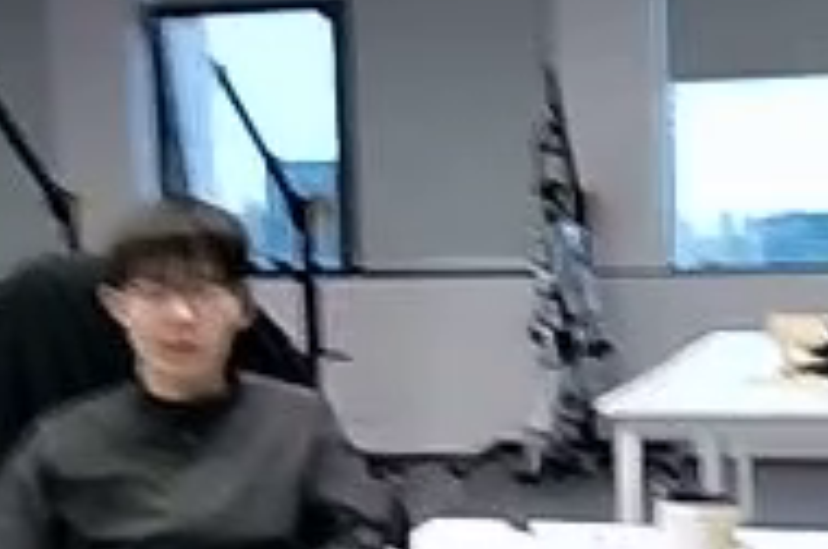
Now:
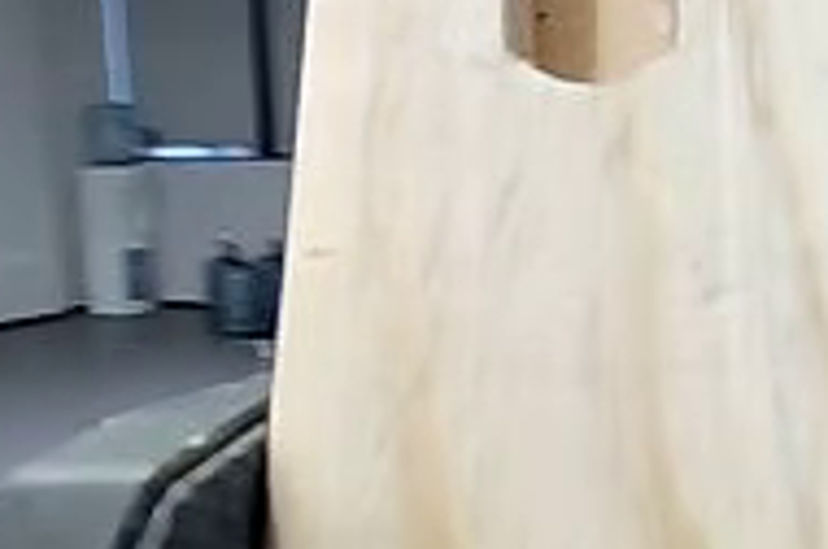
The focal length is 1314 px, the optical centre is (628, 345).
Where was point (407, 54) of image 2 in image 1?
out of view
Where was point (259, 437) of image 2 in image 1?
moved
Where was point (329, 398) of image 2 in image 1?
moved
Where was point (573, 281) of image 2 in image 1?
out of view
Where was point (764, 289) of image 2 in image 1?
moved
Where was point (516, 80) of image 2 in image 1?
out of view
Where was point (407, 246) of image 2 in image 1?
out of view
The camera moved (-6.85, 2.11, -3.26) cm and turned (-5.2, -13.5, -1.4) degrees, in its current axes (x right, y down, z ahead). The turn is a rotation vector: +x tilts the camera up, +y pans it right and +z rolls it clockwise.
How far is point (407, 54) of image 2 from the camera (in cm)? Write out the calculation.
In image 1: out of view, so can't triangulate
Depth ≈ 8.8 cm
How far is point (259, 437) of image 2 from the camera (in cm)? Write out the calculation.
In image 1: it moved, so can't triangulate
Depth ≈ 8.1 cm
